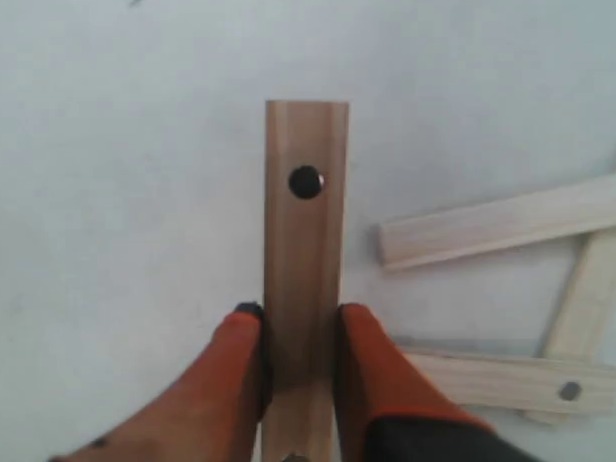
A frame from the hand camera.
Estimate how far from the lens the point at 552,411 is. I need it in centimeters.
About 19.4 centimeters
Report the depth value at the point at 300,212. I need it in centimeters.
About 9.9 centimeters
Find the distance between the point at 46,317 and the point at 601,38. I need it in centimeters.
About 22.0 centimeters
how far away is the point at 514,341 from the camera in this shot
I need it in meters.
About 0.192 meters
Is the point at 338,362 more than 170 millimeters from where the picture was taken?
No
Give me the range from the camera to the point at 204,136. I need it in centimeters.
About 17.2 centimeters
